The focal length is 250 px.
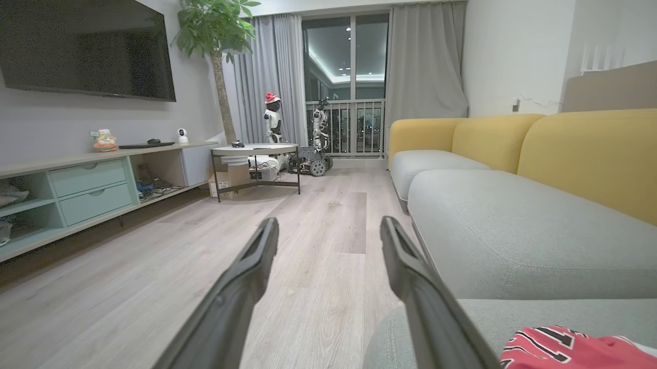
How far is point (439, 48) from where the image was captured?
325.2cm

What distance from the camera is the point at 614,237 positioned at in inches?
23.76

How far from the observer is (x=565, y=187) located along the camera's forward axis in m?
1.103

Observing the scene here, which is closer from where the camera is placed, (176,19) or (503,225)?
(503,225)

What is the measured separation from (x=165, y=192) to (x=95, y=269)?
0.809m

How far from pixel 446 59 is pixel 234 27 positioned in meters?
2.519

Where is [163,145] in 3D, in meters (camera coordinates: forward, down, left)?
(2.037, -0.320, 1.312)

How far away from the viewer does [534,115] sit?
1.516 metres

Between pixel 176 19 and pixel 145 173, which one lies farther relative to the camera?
pixel 176 19

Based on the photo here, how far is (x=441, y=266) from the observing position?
0.895 metres

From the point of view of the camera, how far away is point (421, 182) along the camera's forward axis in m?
1.411

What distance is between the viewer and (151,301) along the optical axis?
0.973 metres

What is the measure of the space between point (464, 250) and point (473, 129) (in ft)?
5.641

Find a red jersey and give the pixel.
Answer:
(564, 351)

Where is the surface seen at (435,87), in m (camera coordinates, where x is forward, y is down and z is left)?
(3.299, -1.260, -1.367)

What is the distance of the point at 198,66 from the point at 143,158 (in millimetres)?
1231

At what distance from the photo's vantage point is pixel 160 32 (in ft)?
6.987

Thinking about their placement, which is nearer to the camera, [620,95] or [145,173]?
[620,95]
